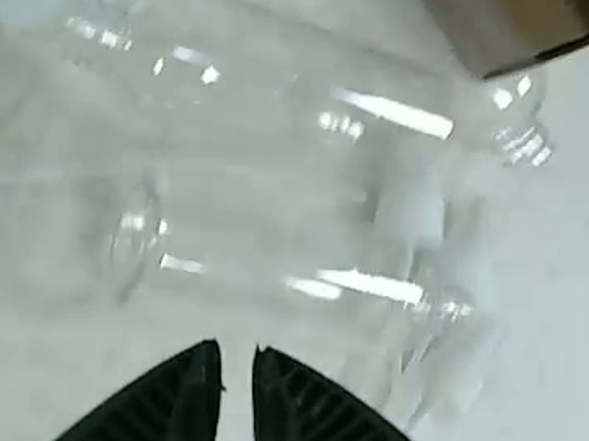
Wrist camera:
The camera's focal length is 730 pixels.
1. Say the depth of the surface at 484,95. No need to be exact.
323 mm
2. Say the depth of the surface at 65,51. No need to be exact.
226 mm
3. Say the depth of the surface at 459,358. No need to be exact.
288 mm
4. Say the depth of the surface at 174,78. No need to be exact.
245 mm
